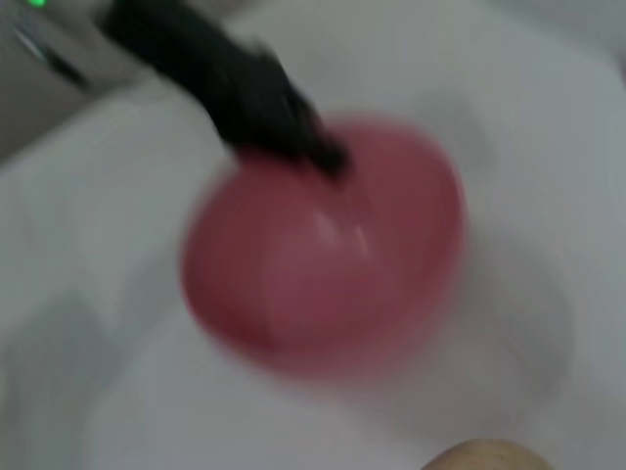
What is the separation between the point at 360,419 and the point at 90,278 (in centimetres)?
28.5

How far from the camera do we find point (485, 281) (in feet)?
1.335

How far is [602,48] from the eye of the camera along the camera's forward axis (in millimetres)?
471

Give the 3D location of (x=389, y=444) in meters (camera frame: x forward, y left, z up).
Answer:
(0.354, -0.042, -0.123)

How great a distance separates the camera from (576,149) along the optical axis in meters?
0.440

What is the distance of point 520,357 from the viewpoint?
0.365m

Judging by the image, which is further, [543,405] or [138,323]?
[138,323]

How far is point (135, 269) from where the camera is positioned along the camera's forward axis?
0.519m

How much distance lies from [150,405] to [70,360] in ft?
0.301

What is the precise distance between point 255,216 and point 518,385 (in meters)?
0.200

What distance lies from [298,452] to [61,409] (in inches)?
7.76

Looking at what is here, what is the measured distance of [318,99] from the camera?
56.4 cm

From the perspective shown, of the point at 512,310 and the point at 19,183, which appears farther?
the point at 19,183

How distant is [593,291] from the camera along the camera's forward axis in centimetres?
37.4

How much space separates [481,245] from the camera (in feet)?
1.392

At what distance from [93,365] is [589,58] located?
0.461 m

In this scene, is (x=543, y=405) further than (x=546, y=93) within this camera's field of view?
No

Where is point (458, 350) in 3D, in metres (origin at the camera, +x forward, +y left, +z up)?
(0.382, -0.089, -0.073)

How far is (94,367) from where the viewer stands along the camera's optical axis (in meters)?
0.465

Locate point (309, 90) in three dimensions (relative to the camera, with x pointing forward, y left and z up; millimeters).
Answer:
(575, 10, 141)

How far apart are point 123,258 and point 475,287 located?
1.012 ft
